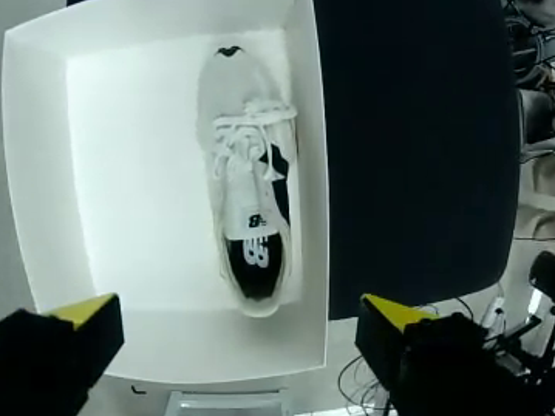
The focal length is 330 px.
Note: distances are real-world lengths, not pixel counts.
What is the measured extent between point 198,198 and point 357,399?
1.53m

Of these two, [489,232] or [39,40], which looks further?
[489,232]

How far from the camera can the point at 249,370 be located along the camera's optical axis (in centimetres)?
31.3

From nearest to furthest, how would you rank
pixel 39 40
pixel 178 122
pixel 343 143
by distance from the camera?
pixel 39 40 < pixel 178 122 < pixel 343 143

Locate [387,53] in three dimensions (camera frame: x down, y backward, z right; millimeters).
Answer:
(-204, -389, 154)

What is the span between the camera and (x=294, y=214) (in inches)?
16.31

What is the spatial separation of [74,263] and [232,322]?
0.22 metres

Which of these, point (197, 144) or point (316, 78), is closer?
point (316, 78)

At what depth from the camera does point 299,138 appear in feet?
1.22

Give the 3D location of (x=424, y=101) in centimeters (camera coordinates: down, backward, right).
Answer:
(-14.4, -40.7, 21.0)

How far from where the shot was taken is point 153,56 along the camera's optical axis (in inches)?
14.02

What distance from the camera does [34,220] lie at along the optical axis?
27.8 cm

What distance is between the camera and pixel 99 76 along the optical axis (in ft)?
1.15

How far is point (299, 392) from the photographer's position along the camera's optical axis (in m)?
1.39

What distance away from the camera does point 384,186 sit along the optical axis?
42.4cm

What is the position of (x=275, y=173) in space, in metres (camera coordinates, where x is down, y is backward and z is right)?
(-0.035, -0.340, -0.001)

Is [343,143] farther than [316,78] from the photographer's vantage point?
Yes

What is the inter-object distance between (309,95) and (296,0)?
0.339ft

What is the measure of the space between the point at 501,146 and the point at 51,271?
0.66m

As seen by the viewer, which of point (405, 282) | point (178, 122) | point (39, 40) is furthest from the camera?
point (405, 282)

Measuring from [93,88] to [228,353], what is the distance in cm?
36.9

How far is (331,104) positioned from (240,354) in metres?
0.32

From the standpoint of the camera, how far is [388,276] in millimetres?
451
